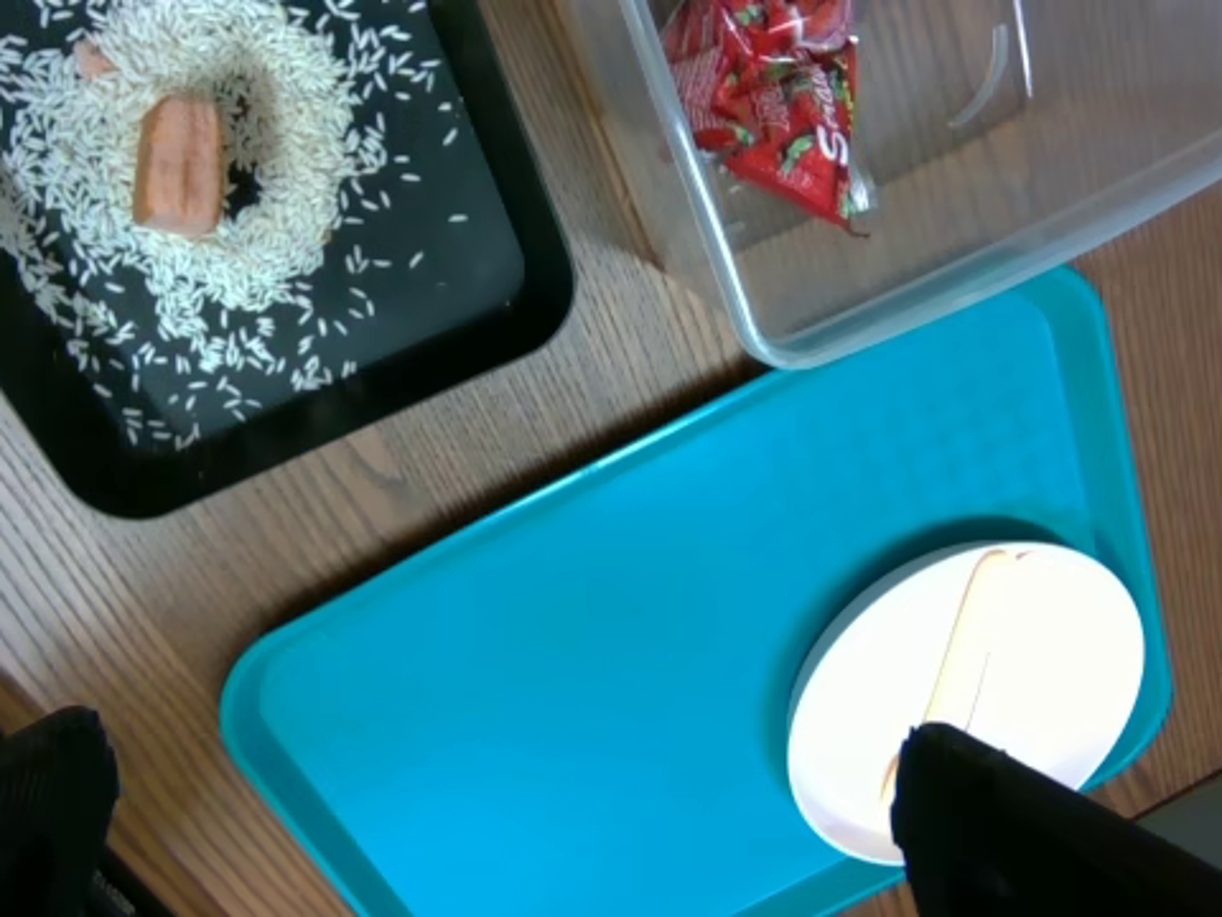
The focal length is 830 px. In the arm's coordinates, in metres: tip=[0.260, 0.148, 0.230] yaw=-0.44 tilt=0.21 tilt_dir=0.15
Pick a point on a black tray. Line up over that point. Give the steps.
Black tray: pixel (439, 340)
Spot straight below the gripper: (399, 344)
Offset right in the image ≈ 0.015 m
Offset up in the image ≈ 0.001 m
Image right, in the arm's axes = (cos(yaw), sin(yaw)) = (cos(-0.44), sin(-0.44)) = (0.905, -0.426)
Image up, in the arm's axes = (-sin(yaw), cos(yaw)) = (0.426, 0.905)
Move = offset right × image right + offset up × image up = 0.015 × (0.905, -0.426) + 0.001 × (0.426, 0.905) = (0.014, -0.005) m
New position = tip + move = (0.260, 0.148) + (0.014, -0.005) = (0.274, 0.143) m
Distance to move = √(0.014² + (-0.005)²) = 0.015 m
Lined up to begin with (within 0.02 m)? 0.015 < 0.02, so yes
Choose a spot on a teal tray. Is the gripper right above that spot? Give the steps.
Teal tray: pixel (507, 724)
Spot straight below the gripper: (399, 344)
Offset right in the image ≈ 0.045 m
Offset up in the image ≈ -0.179 m
Image right, in the arm's axes = (cos(yaw), sin(yaw)) = (cos(-0.44), sin(-0.44)) = (0.905, -0.426)
Image up, in the arm's axes = (-sin(yaw), cos(yaw)) = (0.426, 0.905)
Move = offset right × image right + offset up × image up = 0.045 × (0.905, -0.426) + (-0.179) × (0.426, 0.905) = (-0.036, -0.181) m
New position = tip + move = (0.260, 0.148) + (-0.036, -0.181) = (0.224, -0.033) m
Distance to move = √((-0.036)² + (-0.181)²) = 0.185 m
Lined up (within 0.02 m)? 0.185 ≥ 0.02, so no
